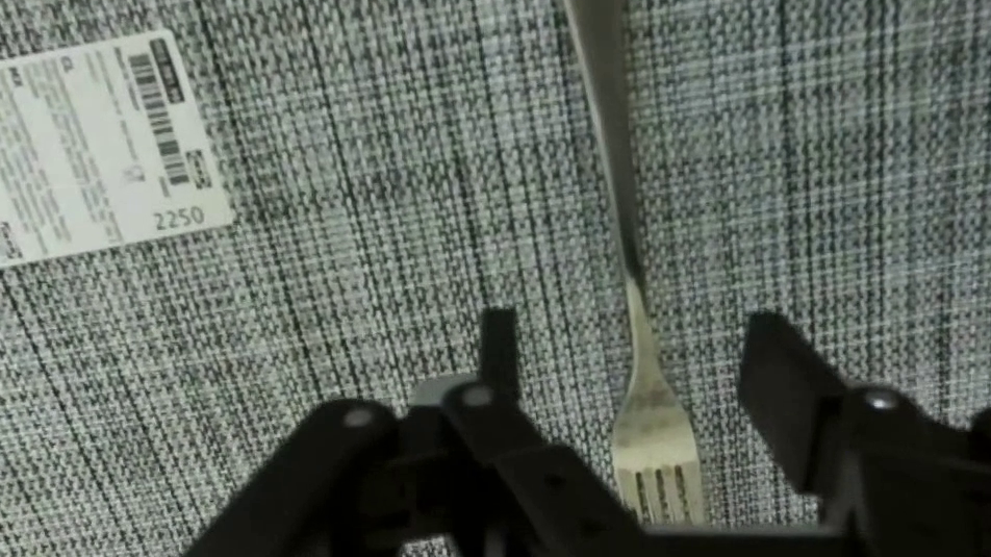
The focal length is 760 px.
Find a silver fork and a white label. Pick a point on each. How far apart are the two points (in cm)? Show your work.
Silver fork: at (610, 107), depth ≈ 16.7 cm
White label: at (72, 150), depth ≈ 16.8 cm
Offset in the image plane ≈ 11.9 cm
Depth offset = 16.8 - 16.7 = 0.1 cm
Straight-line distance = √(offset in the image plane² + depth offset²) = √(11.9² + 0.1²) = 11.9 cm
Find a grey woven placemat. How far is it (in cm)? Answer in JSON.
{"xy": [358, 211], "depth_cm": 17.5}
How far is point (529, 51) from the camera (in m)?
0.16
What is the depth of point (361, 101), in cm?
16.6
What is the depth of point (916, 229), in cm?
18.1
